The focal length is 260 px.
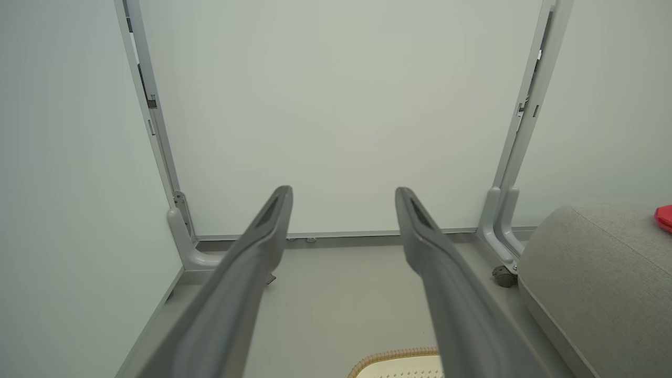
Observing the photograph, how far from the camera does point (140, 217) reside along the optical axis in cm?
52.1

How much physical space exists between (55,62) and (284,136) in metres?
0.45

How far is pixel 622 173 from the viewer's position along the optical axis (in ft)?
2.74

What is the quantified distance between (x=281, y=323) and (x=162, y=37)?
0.74 metres

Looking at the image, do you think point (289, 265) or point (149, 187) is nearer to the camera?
point (149, 187)

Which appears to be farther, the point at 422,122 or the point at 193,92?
the point at 422,122

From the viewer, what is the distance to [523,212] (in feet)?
2.87

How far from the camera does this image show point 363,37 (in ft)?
2.00

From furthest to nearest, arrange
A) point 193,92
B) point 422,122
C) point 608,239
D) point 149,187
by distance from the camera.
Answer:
point 422,122 > point 193,92 > point 149,187 > point 608,239

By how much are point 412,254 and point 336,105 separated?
2.056 ft

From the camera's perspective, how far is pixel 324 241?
3.026ft

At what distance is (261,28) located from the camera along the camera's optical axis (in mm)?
583

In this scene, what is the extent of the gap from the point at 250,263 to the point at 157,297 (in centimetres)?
67.6

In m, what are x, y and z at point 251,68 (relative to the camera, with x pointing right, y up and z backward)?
(-0.205, 0.272, -0.617)

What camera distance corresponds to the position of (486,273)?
2.625 ft

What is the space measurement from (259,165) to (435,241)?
696 millimetres

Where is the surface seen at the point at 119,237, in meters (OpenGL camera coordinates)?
(-0.401, -0.105, -0.461)

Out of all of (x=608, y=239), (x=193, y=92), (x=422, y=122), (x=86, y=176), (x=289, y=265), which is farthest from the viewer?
(x=289, y=265)

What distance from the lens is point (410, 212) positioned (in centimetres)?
9.2

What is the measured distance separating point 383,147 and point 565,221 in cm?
44.6

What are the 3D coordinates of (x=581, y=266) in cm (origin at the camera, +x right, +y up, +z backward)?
(46.8, -16.4, -47.2)

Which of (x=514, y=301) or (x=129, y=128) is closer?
(x=129, y=128)

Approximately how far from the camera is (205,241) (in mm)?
832
